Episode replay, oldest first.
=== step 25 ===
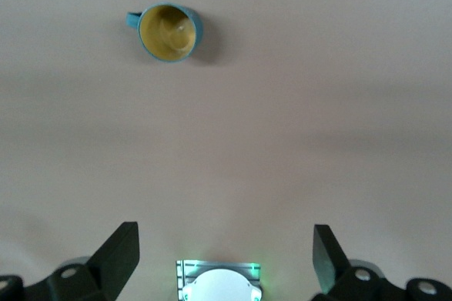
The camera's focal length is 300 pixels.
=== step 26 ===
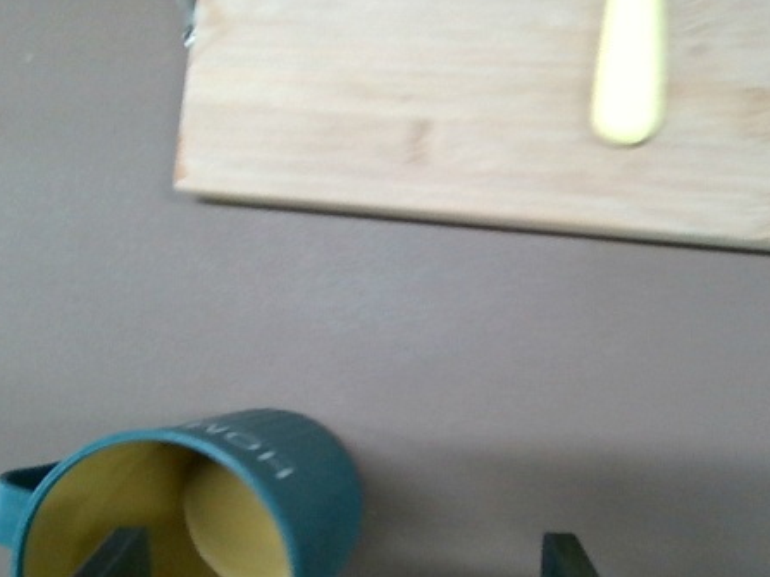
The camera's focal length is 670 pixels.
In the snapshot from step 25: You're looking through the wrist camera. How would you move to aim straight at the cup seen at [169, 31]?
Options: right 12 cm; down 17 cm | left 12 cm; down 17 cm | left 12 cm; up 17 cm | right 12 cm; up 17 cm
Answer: left 12 cm; up 17 cm
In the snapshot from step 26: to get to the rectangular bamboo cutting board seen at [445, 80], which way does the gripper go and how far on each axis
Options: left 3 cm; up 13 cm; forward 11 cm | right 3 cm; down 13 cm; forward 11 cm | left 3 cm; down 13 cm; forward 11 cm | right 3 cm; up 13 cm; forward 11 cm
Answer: right 3 cm; up 13 cm; forward 11 cm
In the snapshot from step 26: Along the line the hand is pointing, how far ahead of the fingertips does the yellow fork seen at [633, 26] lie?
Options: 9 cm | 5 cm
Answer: 9 cm
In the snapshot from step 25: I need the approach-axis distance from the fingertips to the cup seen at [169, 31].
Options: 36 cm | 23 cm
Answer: 36 cm
